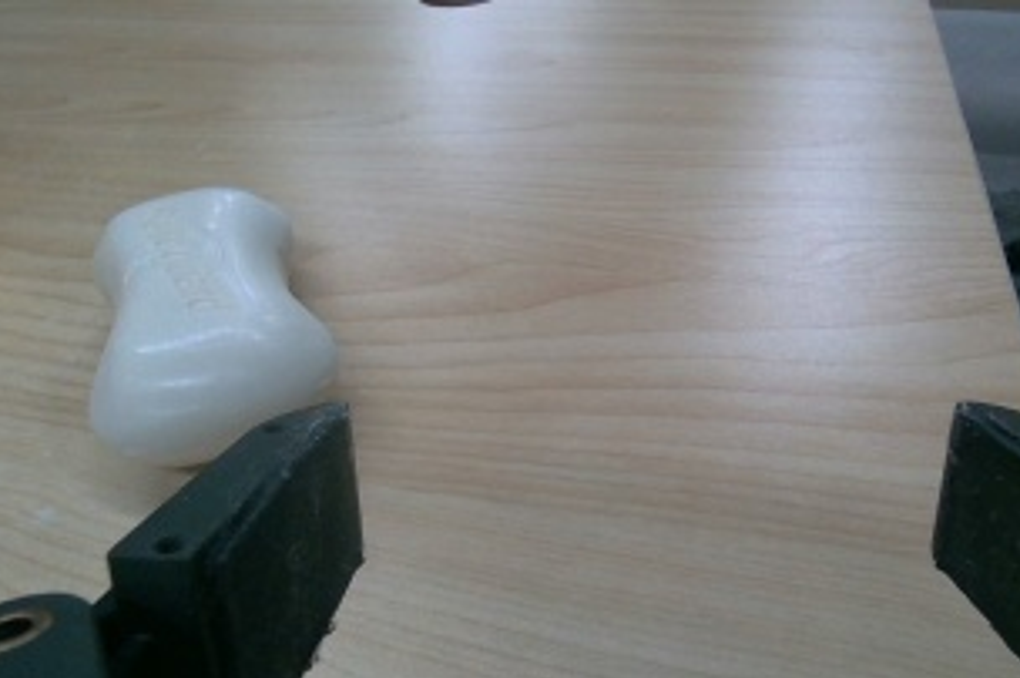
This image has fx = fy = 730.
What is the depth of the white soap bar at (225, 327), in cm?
15.1
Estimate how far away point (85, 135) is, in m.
0.305
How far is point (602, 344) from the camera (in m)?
0.188
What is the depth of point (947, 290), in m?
0.194
